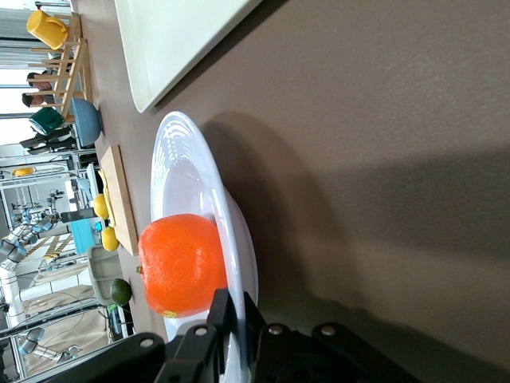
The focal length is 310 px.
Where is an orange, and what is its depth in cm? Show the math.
Position in the image: (179, 246)
Edge pixels: (173, 215), (190, 314)
Size in the image = sqrt((190 - 173)^2 + (314 - 215)^2) = 100 px
Actual size ≈ 6.3 cm
Depth = focal length * actual size / size in the image = 310 * 6.3 / 100 = 19.5 cm
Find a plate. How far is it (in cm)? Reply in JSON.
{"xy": [186, 185], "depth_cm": 24.1}
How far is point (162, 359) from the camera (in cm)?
10.7
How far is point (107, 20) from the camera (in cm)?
50.9
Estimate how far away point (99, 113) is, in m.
0.85
